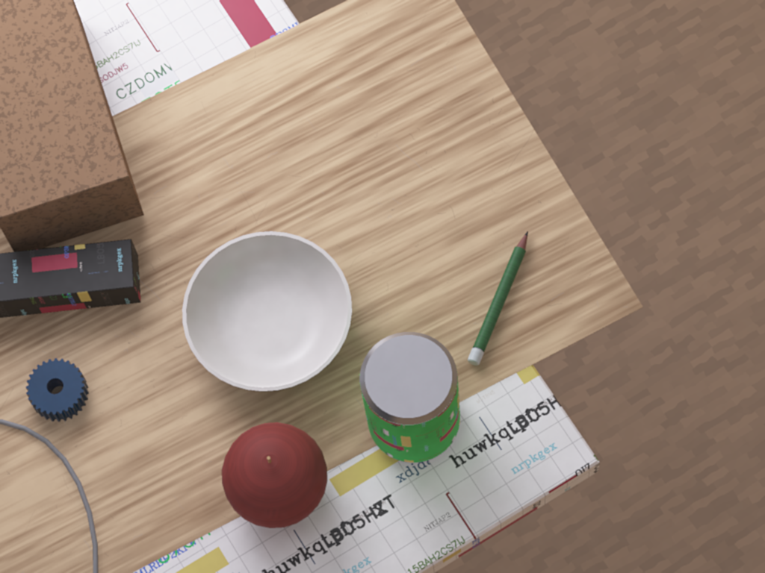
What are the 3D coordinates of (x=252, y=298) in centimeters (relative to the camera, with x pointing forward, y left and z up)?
(182.9, 10.6, -1.0)

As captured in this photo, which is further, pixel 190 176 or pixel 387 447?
pixel 190 176

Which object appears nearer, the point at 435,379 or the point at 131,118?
the point at 435,379

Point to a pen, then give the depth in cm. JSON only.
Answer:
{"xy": [497, 302], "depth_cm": 181.1}

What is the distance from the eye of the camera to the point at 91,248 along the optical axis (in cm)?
181.7

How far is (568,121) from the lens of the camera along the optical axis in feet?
8.713

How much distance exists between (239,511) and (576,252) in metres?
0.353

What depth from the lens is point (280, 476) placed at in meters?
1.702

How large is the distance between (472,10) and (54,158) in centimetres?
101.6

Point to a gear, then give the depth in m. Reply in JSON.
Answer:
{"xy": [61, 400], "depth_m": 1.789}

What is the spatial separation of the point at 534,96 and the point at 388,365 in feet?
3.394

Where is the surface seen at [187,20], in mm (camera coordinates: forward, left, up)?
(1928, 167, 229)

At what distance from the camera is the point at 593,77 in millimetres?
2674

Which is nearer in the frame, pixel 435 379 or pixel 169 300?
pixel 435 379

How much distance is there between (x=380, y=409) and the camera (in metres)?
1.679

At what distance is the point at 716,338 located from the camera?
2.550 m

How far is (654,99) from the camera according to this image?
8.726 ft

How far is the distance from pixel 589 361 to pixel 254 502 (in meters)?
0.909

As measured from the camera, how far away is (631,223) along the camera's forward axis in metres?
2.605
